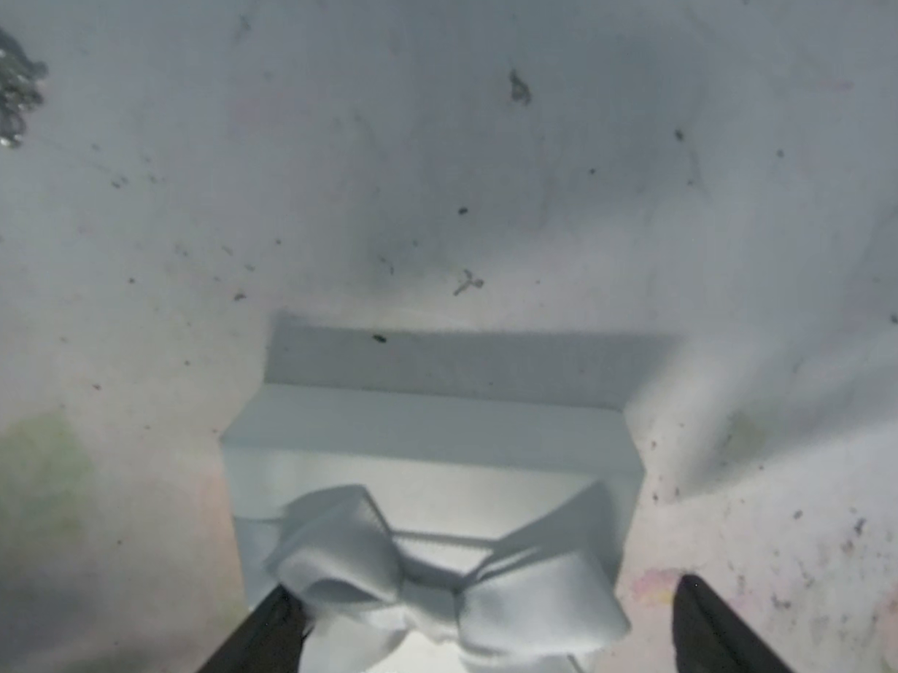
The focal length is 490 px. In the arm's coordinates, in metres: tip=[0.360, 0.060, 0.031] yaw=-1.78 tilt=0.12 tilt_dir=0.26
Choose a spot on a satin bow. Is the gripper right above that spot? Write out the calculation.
Satin bow: at (443, 583)
Spot straight below the gripper: (479, 599)
Offset right in the picture ~ -0.007 m
Offset up in the picture ~ 0.007 m
Picture right, in the arm's axes = (cos(yaw), sin(yaw)) = (cos(-1.78), sin(-1.78)) = (-0.208, -0.978)
Picture up, in the arm's axes = (-sin(yaw), cos(yaw)) = (0.978, -0.208)
Move = offset right * picture right + offset up * picture up = -0.007 * (-0.208, -0.978) + 0.007 * (0.978, -0.208) = (0.008, 0.005) m
Goal = tip + move = (0.360, 0.060) + (0.008, 0.005) = (0.368, 0.065) m
Distance to move = sqrt(0.008**2 + 0.005**2) = 0.009 m
Lined up (within 0.02 m)? 0.009 < 0.02, so yes
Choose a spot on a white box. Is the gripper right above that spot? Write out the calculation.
White box: at (437, 456)
Spot straight below the gripper: (479, 599)
Offset right in the picture ~ -0.007 m
Offset up in the picture ~ 0.030 m
Picture right, in the arm's axes = (cos(yaw), sin(yaw)) = (cos(-1.78), sin(-1.78)) = (-0.208, -0.978)
Picture up, in the arm's axes = (-sin(yaw), cos(yaw)) = (0.978, -0.208)
Move = offset right * picture right + offset up * picture up = -0.007 * (-0.208, -0.978) + 0.030 * (0.978, -0.208) = (0.031, 0.001) m
Goal = tip + move = (0.360, 0.060) + (0.031, 0.001) = (0.391, 0.061) m
Distance to move = sqrt(0.031**2 + 0.001**2) = 0.031 m
Lined up (within 0.02 m)? 0.031 >= 0.02, so no
